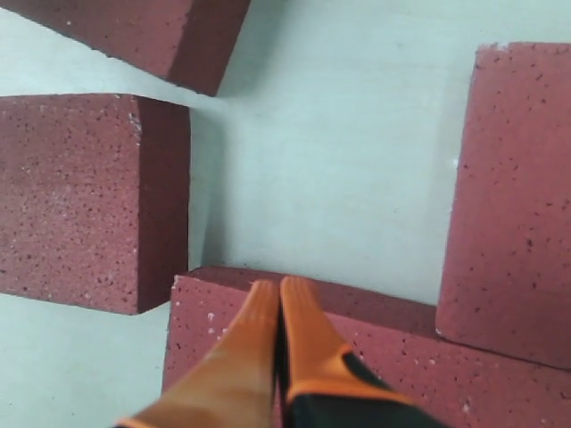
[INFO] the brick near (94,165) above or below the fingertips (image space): above
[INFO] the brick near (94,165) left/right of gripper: left
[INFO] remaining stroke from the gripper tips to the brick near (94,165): 5 in
